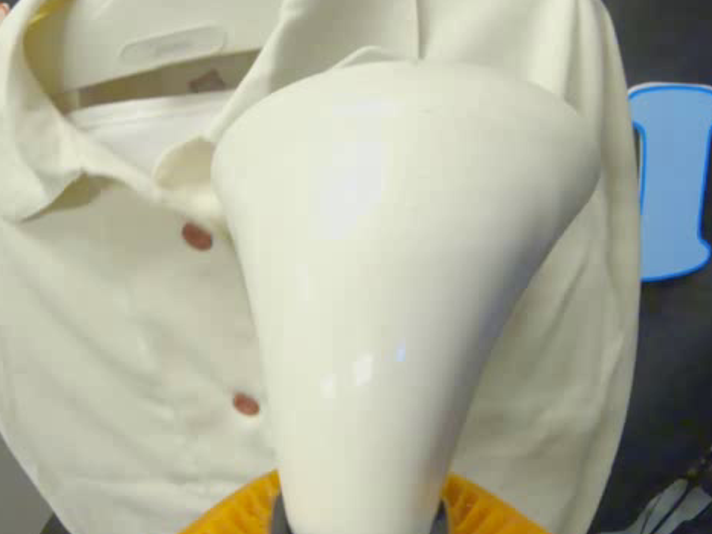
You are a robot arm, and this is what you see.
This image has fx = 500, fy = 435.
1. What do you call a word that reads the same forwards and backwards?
A palindrome
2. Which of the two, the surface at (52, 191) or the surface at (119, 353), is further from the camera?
surface at (119, 353)
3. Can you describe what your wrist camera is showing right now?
A glossy cream object that flares out towards the top is right in front of me, with orange parts of my gripper on either side of its narrow end. Behind it is a cream garment with a collar and reddish-brown buttons, on a hanger. Off to the right, a light blue item with a brighter blue edge lies against a dark surface.
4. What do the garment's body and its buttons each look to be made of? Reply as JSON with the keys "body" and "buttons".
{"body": "woven fabric", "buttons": "probably plastic"}
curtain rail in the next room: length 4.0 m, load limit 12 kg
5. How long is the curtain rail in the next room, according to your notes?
The curtain rail in the next room is 4.0 m long.
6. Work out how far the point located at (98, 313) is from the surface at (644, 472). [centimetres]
113.8
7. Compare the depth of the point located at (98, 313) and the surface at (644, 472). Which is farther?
surface at (644, 472)
